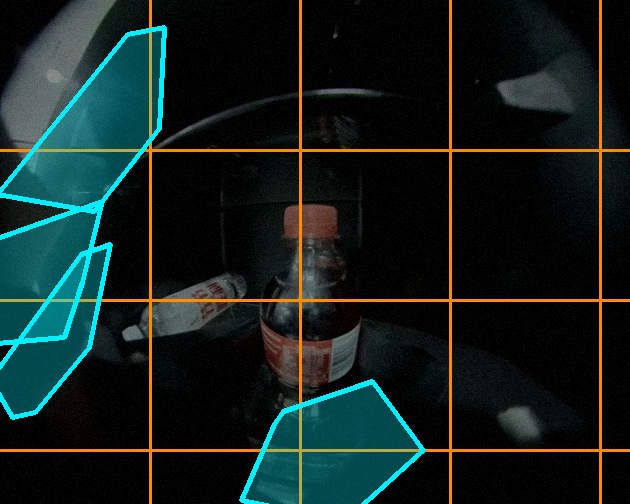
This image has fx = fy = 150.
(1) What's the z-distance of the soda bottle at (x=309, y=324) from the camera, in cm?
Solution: 6.2cm.
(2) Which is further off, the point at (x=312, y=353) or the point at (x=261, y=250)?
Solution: The point at (x=261, y=250).
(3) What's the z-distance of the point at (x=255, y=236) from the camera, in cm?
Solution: 29.4cm.
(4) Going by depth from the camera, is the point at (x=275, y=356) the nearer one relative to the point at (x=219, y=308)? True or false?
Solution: True.
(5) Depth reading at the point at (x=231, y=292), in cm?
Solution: 26.7cm.
